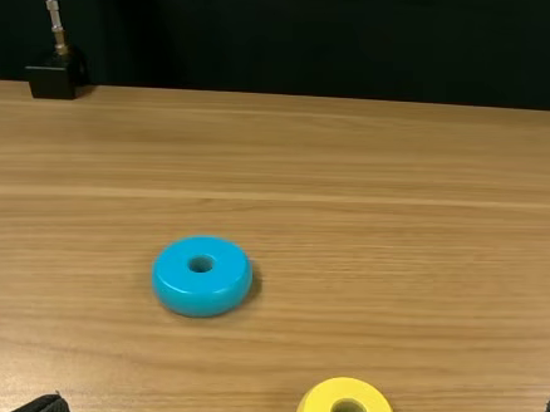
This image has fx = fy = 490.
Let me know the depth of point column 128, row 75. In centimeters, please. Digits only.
72.6
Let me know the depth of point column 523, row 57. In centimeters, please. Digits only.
67.4
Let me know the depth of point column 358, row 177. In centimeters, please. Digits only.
45.3
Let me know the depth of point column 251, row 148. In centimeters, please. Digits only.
48.8
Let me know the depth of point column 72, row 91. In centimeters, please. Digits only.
56.6
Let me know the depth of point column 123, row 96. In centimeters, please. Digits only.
57.9
